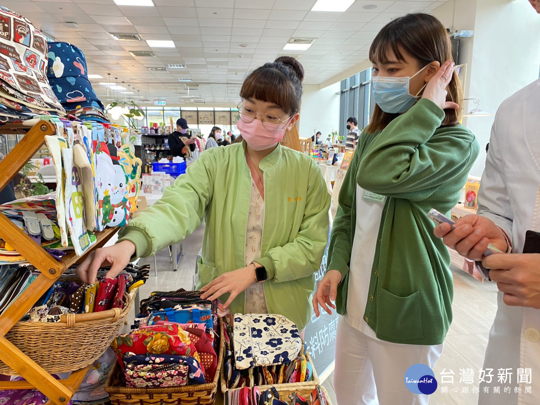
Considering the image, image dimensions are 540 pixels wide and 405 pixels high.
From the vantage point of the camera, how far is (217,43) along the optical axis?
9594mm

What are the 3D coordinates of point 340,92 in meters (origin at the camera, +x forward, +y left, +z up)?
(17.45, -3.47, 5.44)

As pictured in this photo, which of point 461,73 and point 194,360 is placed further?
point 461,73

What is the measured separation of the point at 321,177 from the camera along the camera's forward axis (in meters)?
1.39

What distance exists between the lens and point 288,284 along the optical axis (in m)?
1.32

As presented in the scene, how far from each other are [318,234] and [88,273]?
2.47ft

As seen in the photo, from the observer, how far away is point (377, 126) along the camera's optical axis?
1.31 metres

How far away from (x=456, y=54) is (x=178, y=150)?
566 centimetres

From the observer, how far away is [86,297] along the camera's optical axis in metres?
0.90

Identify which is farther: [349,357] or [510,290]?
[349,357]

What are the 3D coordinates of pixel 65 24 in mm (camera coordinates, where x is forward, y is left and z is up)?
(7887, 4561, 3950)

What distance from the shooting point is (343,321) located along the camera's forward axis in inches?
52.5

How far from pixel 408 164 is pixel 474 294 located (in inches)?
126

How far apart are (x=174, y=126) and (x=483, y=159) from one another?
19.0 m

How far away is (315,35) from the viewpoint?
8.85 metres

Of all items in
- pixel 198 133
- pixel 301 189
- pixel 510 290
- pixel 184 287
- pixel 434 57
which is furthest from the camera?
pixel 198 133

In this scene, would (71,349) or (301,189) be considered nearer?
(71,349)

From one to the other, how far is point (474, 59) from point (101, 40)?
8639 millimetres

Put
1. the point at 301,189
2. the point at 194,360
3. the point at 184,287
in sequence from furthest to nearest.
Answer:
the point at 184,287 → the point at 301,189 → the point at 194,360

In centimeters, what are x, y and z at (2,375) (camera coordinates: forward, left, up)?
(87, 66, -43)

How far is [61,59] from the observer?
977 mm

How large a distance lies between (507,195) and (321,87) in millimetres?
17122

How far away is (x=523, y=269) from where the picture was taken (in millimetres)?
707
